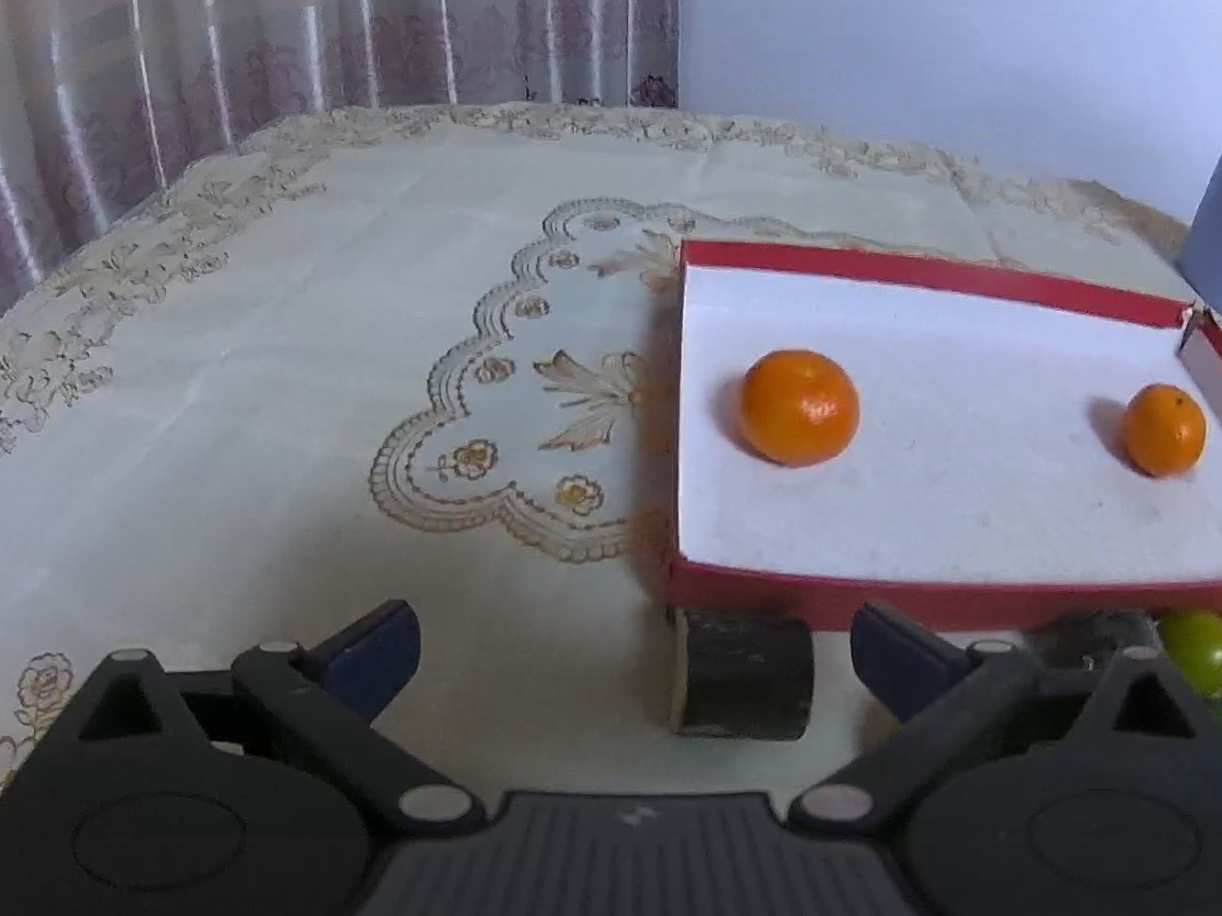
Input: First claim: the small orange @ x=797, y=400 is nearer the camera than the dark cylindrical fruit chunk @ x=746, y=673. Second claim: the dark cylindrical fruit chunk is nearer the camera than the small orange @ x=797, y=400. Which is true, the first claim or the second claim?
A. the second claim B. the first claim
Output: A. the second claim
Input: Suppose the lens is sharp at the distance of the dark cylindrical fruit chunk. Is the small orange @ x=797, y=400 blurry from being in front of the focus or behind the focus?
A. in front of the focus B. behind the focus
Output: B. behind the focus
